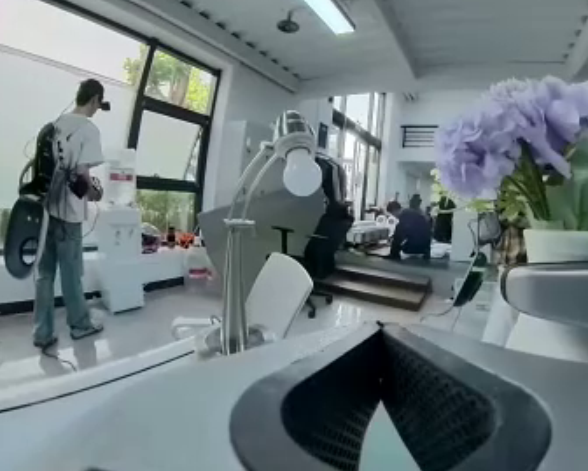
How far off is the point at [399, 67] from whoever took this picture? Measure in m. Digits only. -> 2.775
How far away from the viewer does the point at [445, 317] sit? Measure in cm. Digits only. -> 222.4
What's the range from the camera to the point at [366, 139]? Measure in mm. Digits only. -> 5209
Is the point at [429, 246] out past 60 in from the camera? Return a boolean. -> True
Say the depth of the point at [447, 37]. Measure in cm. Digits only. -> 191.2
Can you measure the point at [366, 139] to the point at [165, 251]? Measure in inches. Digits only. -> 170.0
